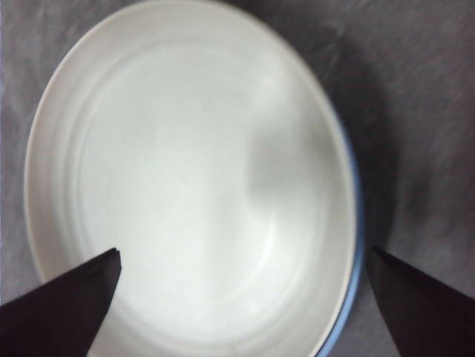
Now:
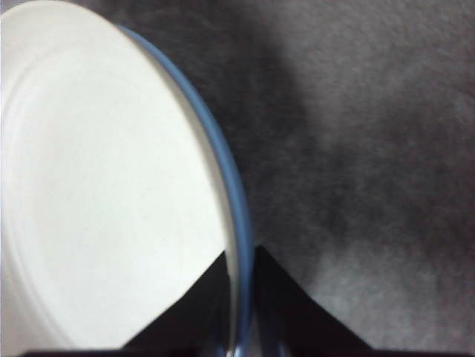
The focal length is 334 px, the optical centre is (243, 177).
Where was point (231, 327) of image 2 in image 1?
on the gripper
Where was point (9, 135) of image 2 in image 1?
out of view
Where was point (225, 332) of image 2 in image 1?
on the gripper
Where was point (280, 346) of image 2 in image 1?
on the gripper
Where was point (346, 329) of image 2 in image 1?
on the gripper
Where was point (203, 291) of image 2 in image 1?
on the gripper
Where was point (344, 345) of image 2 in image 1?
on the gripper
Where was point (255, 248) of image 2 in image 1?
on the gripper
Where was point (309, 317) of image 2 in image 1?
on the gripper
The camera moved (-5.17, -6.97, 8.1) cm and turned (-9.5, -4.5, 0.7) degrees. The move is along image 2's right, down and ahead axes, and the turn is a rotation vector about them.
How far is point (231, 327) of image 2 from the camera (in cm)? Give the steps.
Match in image 1: it moves with the camera, so can't triangulate
Estimated depth ≈ 10.0 cm
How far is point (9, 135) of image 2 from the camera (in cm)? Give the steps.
Match in image 1: out of view, so can't triangulate
Estimated depth ≈ 19.7 cm
